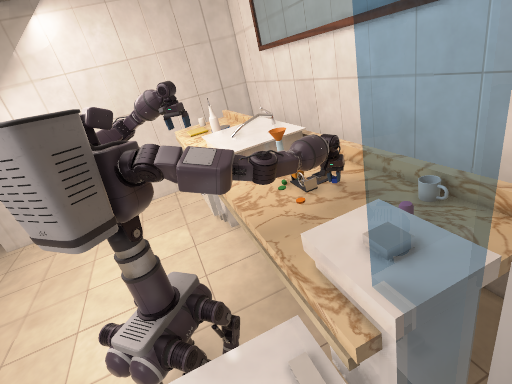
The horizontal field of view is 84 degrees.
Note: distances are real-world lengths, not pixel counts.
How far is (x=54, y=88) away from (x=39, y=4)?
0.827 metres

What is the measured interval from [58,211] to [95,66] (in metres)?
3.231

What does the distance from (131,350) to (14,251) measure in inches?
141.33

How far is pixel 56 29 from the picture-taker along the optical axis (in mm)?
3086

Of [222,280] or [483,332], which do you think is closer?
[483,332]

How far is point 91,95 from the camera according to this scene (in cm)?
339.7

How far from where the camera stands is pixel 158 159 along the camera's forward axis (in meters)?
0.903

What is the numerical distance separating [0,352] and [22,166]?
2.245m

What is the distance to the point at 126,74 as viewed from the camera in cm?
345.9

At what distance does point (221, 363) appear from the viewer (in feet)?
2.886

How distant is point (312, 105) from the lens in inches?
104.58

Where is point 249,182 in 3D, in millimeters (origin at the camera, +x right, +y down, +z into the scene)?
(-35, -51, 1535)

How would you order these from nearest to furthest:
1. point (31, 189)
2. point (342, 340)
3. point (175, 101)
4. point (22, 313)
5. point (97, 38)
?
point (342, 340) → point (31, 189) → point (175, 101) → point (22, 313) → point (97, 38)

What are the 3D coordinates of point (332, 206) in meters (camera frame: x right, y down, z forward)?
(0.304, 0.058, 1.127)

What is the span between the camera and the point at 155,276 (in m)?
1.180

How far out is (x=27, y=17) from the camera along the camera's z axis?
2970 millimetres

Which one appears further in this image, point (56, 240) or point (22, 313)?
point (22, 313)

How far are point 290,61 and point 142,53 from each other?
74.93 inches

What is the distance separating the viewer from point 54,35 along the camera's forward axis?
10.156ft

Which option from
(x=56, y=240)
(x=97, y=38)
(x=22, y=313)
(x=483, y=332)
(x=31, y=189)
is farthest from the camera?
(x=97, y=38)

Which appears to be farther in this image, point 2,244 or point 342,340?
point 2,244

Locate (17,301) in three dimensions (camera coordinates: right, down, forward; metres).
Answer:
(-2.195, 1.008, 2.611)

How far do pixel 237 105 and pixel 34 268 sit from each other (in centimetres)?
314.8
